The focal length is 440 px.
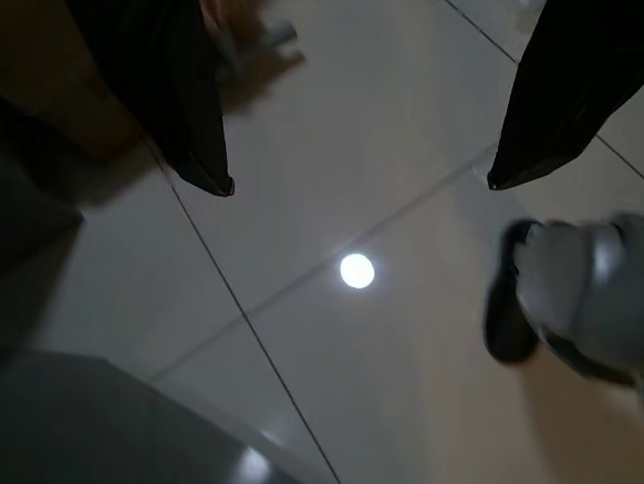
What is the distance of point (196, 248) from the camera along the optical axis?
66.5 cm

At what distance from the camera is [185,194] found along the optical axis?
703 millimetres

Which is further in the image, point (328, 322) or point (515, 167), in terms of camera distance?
point (328, 322)

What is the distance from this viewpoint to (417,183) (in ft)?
2.101

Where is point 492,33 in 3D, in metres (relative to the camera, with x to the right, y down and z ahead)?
(0.278, -0.338, 0.712)

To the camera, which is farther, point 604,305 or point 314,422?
point 314,422

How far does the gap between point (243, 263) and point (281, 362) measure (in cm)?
15.4

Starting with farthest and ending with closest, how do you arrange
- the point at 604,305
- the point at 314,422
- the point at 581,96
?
the point at 314,422
the point at 604,305
the point at 581,96

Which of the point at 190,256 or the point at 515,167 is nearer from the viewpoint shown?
the point at 515,167

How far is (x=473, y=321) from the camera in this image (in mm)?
590

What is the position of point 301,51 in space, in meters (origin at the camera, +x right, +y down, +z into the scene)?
(-0.036, -0.332, 0.766)

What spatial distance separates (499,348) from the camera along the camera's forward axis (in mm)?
574

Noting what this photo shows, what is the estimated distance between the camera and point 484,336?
58.4 centimetres

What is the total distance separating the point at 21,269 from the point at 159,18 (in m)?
0.925

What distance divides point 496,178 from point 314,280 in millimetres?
530

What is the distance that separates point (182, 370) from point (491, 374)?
0.425 metres

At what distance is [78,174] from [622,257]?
33.53 inches

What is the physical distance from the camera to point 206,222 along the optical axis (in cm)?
67.3

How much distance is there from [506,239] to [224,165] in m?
0.576

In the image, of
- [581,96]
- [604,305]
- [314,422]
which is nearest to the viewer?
[581,96]

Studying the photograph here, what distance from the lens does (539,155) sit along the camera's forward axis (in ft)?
0.288

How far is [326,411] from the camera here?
0.589 meters

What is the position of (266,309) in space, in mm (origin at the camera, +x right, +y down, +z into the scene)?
(-80, 97, 629)
